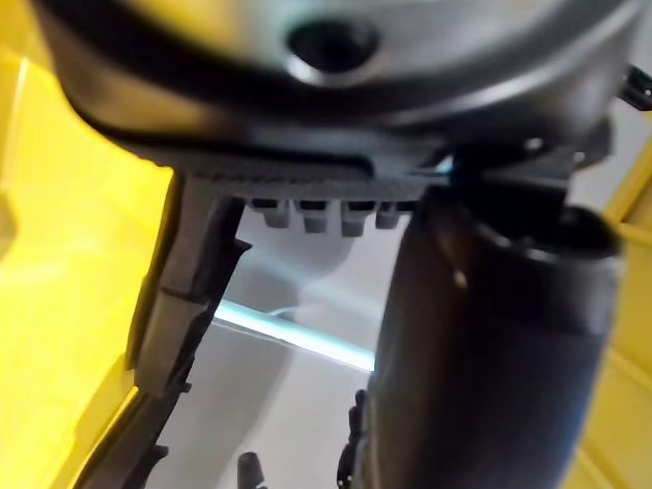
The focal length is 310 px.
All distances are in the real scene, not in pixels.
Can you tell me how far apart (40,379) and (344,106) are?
221 millimetres

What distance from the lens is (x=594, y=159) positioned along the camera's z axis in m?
0.055

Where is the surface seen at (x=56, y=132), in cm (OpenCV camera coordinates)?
(-10.8, -4.5, 13.2)

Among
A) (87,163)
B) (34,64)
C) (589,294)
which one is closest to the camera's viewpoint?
(589,294)

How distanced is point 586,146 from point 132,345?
0.323m

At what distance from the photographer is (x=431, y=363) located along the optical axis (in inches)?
2.02

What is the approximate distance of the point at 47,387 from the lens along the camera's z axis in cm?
17.9

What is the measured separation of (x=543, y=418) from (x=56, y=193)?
185mm

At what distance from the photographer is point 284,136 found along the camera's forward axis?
0.171 ft

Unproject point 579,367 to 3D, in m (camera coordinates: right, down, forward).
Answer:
(0.036, 0.018, 0.042)

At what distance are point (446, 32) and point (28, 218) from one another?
0.165 meters

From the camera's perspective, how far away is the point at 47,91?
12.2 cm

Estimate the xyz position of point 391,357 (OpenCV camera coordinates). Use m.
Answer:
(0.013, 0.023, 0.061)

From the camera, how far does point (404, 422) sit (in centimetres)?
5.7

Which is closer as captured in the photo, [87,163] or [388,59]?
[388,59]

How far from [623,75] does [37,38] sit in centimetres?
15.7

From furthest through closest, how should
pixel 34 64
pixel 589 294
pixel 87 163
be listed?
pixel 87 163, pixel 34 64, pixel 589 294

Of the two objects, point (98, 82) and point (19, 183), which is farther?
point (19, 183)

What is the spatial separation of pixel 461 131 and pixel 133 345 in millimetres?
314

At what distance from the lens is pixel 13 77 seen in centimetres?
10.6

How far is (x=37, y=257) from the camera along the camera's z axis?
0.469 ft

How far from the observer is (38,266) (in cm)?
14.4

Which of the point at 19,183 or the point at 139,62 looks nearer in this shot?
the point at 139,62
